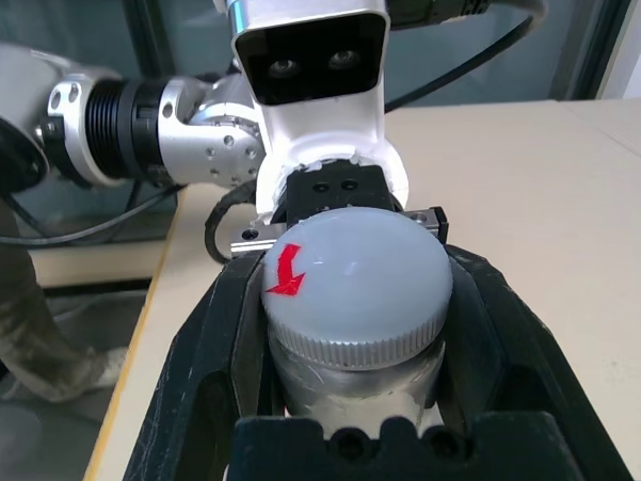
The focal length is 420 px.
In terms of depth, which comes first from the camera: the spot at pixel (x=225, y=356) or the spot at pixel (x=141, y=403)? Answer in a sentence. Between the spot at pixel (x=141, y=403) and the spot at pixel (x=225, y=356), the nearer to the camera turns out to be the spot at pixel (x=225, y=356).
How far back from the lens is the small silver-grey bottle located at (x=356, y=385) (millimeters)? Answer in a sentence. The small silver-grey bottle located at (x=356, y=385) sits 103 millimetres from the camera.
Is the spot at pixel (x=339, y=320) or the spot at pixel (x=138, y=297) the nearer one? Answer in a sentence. Measured from the camera, the closer of the spot at pixel (x=339, y=320) and the spot at pixel (x=138, y=297) is the spot at pixel (x=339, y=320).
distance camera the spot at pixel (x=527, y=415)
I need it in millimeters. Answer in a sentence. The spot at pixel (x=527, y=415) sits 62 millimetres from the camera.
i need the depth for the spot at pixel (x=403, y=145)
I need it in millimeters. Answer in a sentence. Measured from the camera, the spot at pixel (x=403, y=145) is 647 millimetres away.
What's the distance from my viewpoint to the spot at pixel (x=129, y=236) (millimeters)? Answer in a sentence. The distance from the camera to the spot at pixel (x=129, y=236) is 1304 millimetres.
